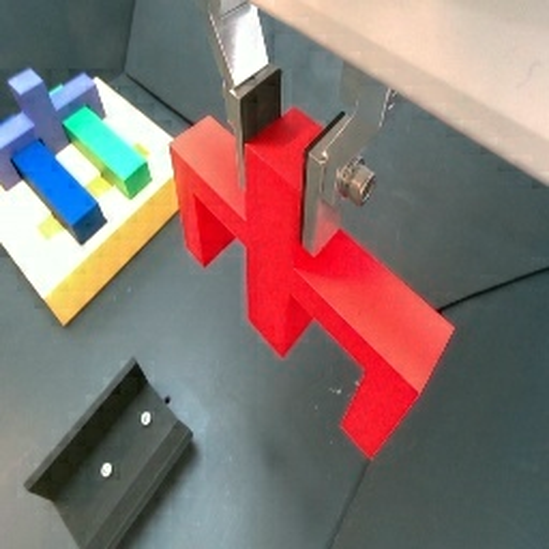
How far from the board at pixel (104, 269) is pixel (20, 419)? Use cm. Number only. 15.1
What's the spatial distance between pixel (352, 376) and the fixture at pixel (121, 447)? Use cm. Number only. 25.9
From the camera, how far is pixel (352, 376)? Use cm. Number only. 39.0
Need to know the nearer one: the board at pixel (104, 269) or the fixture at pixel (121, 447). fixture
